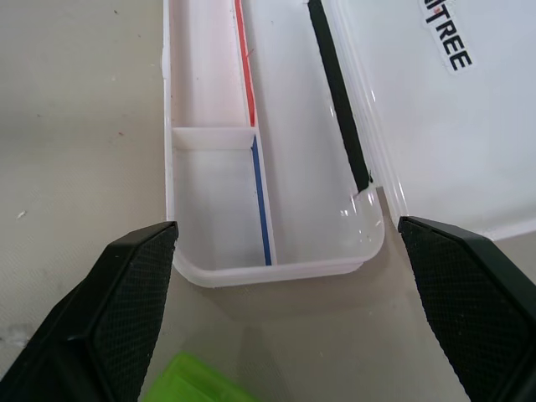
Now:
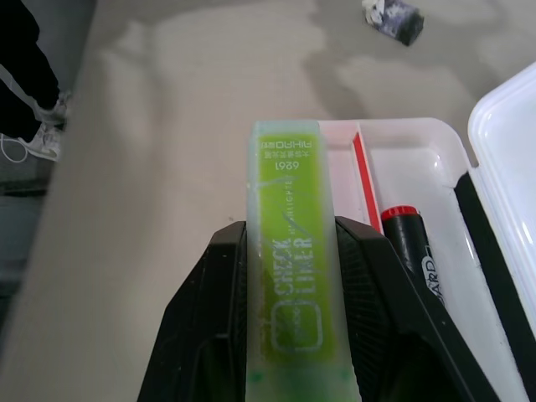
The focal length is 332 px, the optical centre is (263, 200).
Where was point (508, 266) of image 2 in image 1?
[337, 45]
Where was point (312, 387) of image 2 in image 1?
out of view
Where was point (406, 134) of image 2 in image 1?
out of view
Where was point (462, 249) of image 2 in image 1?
[310, 45]
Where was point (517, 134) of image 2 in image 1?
out of view
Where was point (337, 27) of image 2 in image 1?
out of view
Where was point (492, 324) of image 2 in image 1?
[325, 90]
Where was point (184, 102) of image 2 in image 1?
out of view
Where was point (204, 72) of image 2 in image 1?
out of view
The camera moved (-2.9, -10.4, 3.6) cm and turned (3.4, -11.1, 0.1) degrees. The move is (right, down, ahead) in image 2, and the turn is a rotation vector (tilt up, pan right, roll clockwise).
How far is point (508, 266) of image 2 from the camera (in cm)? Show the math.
In image 1: (337, 45)
Lens distortion: small
Without the rotation = (337, 45) rotated by (-3.4, 11.1, -0.1) degrees = (405, 59)
Shift in y = 59 - 266 = -207 px
Pixels from centre = 59 - 200 = -141 px
Depth = (focal length · move down - pixels from centre · move ahead) / shift = (332 · (-10.4) - (-141) · 3.6) / (-207) = (-3452.8 - (-507.6)) / (-207) = -2945.2 / (-207) = 14.2 cm
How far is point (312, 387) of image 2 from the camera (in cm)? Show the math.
In image 1: out of view, so can't triangulate
Depth ≈ 7.2 cm
